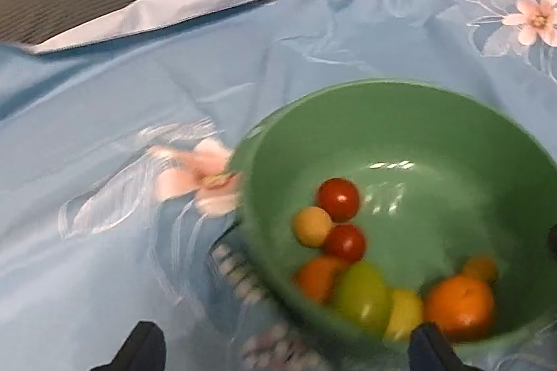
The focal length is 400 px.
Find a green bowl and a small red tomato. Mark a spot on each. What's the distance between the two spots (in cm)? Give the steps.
Green bowl: pixel (453, 183), depth: about 29.7 cm
Small red tomato: pixel (339, 198), depth: about 27.1 cm
Offset in the image plane: about 9.7 cm
Depth offset = 29.7 - 27.1 = 2.6 cm
Distance = sqrt(offset in the image plane^2 + depth offset^2) = sqrt(9.7^2 + 2.6^2) = 10.0 cm
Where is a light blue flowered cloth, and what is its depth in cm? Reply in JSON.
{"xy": [30, 203], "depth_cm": 29.4}
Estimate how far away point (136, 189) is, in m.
0.281
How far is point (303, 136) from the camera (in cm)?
26.8
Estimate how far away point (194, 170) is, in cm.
29.3
